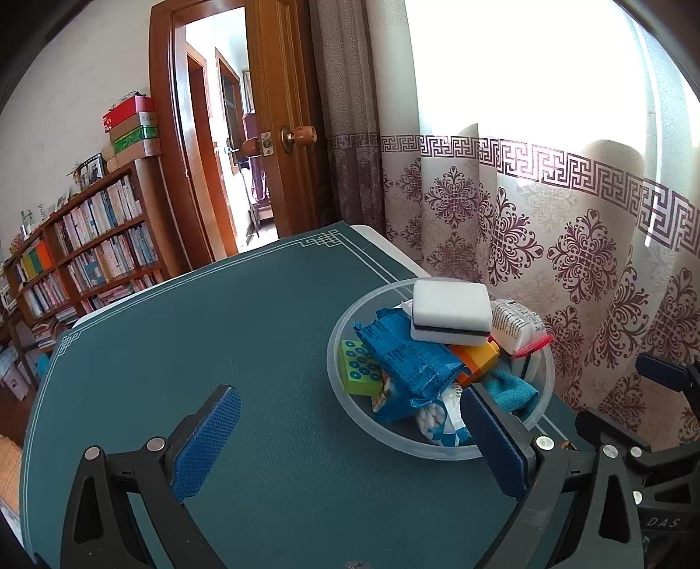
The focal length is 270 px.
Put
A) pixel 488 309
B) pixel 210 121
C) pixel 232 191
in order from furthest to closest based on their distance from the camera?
pixel 232 191 > pixel 210 121 > pixel 488 309

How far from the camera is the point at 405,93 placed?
20.66 inches

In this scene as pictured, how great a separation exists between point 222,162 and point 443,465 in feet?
9.067

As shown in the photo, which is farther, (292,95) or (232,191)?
(232,191)

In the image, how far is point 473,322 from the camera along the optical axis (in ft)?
0.573

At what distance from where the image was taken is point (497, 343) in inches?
7.98

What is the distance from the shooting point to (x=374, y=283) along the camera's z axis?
39.2cm

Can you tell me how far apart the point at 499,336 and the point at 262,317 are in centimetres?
28.7

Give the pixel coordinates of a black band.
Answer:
(442, 330)

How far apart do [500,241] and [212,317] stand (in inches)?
16.99

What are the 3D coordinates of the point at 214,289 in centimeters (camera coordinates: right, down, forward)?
(-23.8, -3.1, 42.2)

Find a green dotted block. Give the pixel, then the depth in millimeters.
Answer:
(359, 368), 217 millimeters

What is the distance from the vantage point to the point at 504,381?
18.5cm

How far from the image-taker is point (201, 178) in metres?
1.191

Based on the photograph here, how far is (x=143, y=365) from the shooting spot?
0.292 m

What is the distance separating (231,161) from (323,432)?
3.029 meters

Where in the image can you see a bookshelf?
[83, 245]

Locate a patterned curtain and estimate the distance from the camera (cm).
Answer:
(547, 228), 27.5 cm

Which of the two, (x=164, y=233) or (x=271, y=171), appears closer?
(x=271, y=171)

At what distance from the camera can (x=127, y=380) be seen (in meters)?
0.270

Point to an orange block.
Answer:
(475,359)

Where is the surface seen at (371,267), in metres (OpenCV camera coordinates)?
(0.031, -0.065, 0.428)

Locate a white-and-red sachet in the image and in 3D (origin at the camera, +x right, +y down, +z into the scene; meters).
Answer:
(519, 326), at (0.131, 0.015, 0.183)
